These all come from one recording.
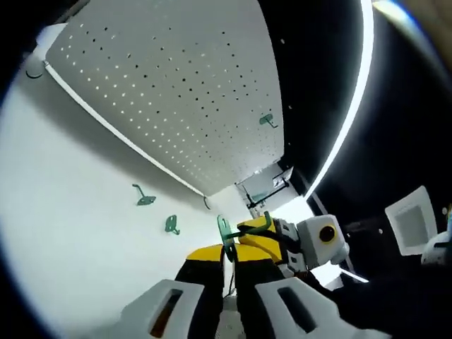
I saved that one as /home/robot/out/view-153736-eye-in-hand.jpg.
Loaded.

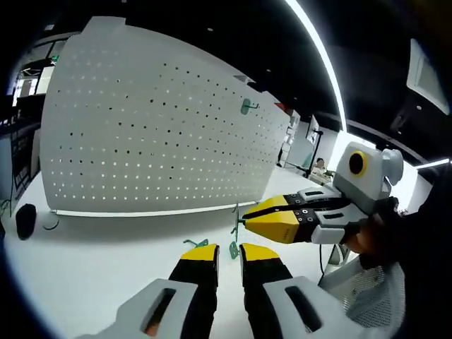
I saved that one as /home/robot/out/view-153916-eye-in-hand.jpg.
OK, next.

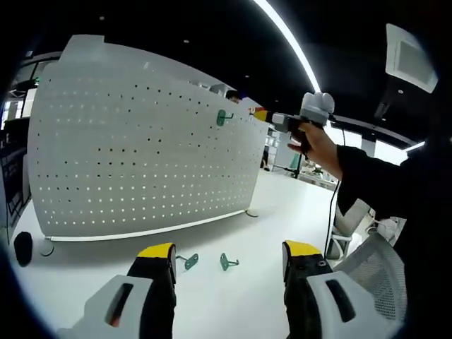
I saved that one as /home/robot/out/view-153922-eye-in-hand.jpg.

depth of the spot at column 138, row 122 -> Around 24.2 centimeters
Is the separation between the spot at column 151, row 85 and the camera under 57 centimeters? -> Yes
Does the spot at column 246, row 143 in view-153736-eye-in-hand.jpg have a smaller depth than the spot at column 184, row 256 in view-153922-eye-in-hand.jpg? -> No
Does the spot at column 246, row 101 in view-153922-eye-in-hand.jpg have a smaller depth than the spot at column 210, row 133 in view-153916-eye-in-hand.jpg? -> No
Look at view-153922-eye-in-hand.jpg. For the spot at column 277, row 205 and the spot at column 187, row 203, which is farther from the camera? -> The spot at column 277, row 205
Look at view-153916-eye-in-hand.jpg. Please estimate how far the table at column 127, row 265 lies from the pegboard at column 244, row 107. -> Around 43.5 centimeters
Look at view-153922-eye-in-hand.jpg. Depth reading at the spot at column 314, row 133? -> Around 26.0 centimeters
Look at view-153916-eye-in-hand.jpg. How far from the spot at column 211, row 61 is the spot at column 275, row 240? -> Around 335.1 centimeters
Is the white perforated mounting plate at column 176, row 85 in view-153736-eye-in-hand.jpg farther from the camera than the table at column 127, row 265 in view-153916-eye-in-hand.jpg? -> Yes
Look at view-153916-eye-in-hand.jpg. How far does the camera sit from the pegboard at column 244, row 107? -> Around 36.6 centimeters
